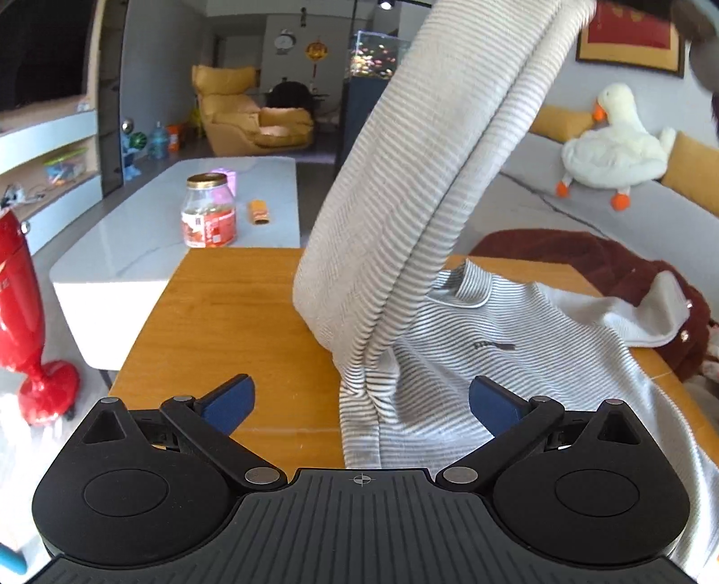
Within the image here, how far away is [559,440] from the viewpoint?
82mm

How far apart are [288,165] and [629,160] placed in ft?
4.456

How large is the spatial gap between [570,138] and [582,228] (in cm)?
54.3

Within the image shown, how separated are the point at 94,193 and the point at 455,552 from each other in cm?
282.5

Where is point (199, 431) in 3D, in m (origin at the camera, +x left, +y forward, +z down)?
(0.042, 0.075, 0.035)

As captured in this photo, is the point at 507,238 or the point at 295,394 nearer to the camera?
the point at 295,394

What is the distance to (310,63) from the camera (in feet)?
15.094

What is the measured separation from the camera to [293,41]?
4329 millimetres

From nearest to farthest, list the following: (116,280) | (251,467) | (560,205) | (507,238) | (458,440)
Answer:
(251,467) → (458,440) → (116,280) → (507,238) → (560,205)

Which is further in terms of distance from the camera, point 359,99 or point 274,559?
point 359,99

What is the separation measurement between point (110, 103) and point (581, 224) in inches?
128.06

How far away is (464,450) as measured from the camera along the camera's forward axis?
0.180 meters

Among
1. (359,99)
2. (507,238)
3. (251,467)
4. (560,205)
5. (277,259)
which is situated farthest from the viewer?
(359,99)

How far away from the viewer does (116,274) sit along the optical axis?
526 millimetres

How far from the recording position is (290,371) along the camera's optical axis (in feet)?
0.812

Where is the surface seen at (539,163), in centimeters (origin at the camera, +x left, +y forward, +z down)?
(-83.6, 132.3, -62.1)

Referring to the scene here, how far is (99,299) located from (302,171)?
103.89 inches

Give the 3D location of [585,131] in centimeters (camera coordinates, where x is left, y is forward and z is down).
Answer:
(-102.6, 114.3, -75.2)

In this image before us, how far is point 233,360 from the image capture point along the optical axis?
249 mm

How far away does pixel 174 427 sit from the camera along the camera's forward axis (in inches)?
3.05

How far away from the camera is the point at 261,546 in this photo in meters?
0.042

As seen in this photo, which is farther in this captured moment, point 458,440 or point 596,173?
point 596,173

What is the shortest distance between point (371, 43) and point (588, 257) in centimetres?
211.2
